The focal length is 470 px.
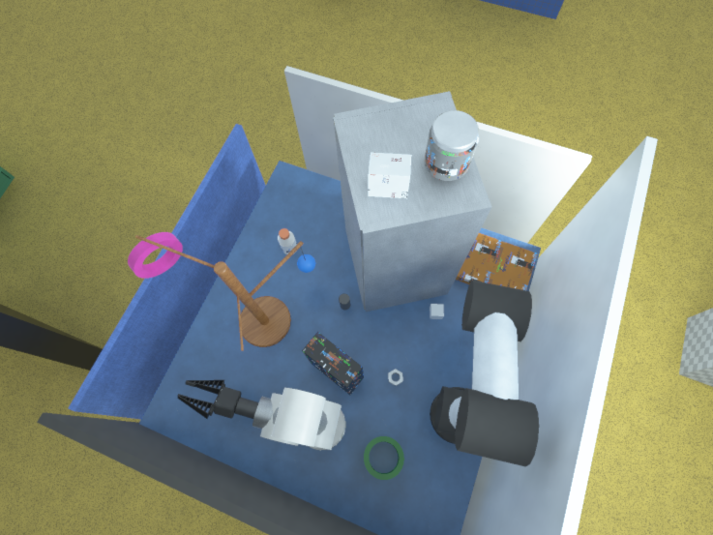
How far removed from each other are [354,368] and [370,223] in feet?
1.358

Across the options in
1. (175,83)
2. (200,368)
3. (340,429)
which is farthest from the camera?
(175,83)

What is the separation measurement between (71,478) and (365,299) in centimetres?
150.4

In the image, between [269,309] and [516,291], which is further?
[269,309]

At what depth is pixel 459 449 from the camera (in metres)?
0.825

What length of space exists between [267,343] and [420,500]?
57.6cm

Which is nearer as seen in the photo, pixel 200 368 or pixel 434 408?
pixel 434 408

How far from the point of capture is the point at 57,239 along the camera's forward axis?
2246 mm

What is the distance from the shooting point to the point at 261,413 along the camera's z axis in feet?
3.688

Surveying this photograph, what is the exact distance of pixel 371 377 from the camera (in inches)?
51.77

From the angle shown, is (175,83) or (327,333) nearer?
(327,333)

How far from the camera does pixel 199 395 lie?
1310mm

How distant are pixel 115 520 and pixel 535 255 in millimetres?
1817

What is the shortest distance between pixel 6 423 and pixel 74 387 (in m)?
0.296

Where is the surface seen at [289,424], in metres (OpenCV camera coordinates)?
(-0.138, 0.325, 0.979)

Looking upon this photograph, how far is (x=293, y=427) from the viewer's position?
977 millimetres

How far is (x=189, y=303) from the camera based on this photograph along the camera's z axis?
1.568 metres

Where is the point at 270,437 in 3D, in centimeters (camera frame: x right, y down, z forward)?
(-20.1, 39.8, 110.2)

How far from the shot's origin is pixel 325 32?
2.667 m

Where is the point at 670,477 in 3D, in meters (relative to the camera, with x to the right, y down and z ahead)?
(1.198, 0.800, 1.816)

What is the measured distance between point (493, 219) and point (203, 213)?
1.004m

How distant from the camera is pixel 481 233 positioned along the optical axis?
1426 millimetres

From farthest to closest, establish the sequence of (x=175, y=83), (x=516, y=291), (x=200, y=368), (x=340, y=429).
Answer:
(x=175, y=83) → (x=200, y=368) → (x=340, y=429) → (x=516, y=291)
